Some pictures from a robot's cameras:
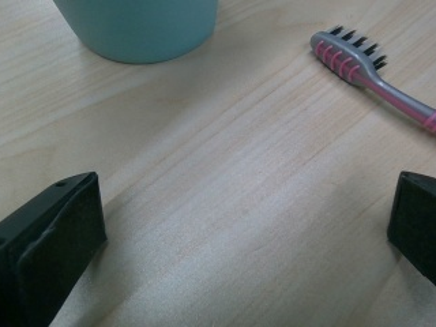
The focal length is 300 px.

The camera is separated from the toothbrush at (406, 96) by 11 cm.
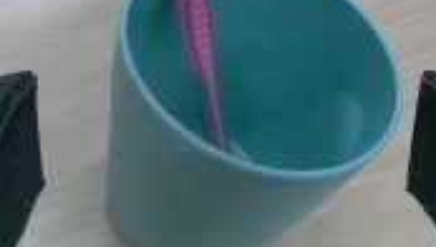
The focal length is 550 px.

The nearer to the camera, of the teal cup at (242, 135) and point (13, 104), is point (13, 104).
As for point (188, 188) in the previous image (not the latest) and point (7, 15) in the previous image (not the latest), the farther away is point (7, 15) in the previous image (not the latest).
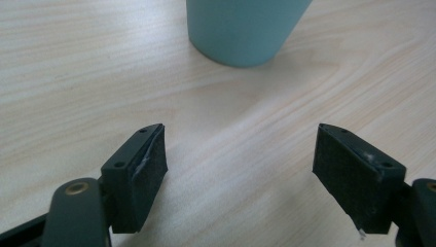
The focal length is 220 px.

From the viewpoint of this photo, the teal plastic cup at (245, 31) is 12 cm away.
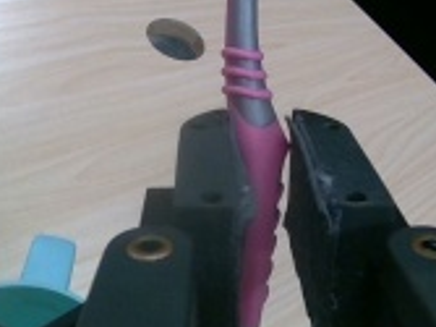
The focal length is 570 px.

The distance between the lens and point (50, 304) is 19 cm.
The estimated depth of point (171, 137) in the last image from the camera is 39 cm.
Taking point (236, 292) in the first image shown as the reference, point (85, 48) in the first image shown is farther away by 4 cm.
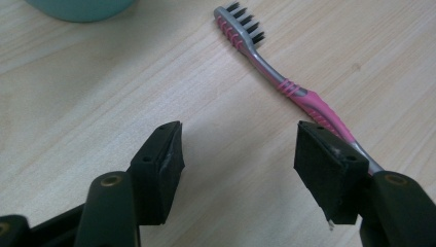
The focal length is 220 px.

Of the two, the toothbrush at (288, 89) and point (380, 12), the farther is point (380, 12).
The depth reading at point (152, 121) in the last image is 12 cm.
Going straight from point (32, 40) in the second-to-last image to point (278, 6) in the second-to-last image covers 25 cm.
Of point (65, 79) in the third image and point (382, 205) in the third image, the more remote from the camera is point (65, 79) in the third image.
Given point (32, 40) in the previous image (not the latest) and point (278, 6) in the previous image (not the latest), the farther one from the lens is point (278, 6) in the previous image (not the latest).
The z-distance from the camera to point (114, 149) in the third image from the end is 11 cm.
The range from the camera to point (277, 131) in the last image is 13 cm.
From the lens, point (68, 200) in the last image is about 11 cm away.
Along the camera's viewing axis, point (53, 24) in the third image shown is 14 cm out.
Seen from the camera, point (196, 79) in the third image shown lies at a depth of 14 cm.
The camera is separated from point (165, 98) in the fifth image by 12 cm.
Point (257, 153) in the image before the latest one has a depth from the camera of 10 cm.
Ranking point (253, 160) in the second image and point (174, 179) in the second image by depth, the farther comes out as point (253, 160) in the second image.
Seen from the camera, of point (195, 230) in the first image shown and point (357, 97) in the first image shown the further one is point (357, 97) in the first image shown.
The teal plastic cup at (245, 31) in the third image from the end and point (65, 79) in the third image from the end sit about 10 cm from each other.
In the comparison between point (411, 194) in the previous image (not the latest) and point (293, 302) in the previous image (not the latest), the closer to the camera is point (293, 302) in the previous image (not the latest).
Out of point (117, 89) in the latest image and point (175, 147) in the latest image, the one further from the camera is point (117, 89) in the latest image.
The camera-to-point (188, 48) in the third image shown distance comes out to 15 cm.
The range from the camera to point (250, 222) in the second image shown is 16 cm.
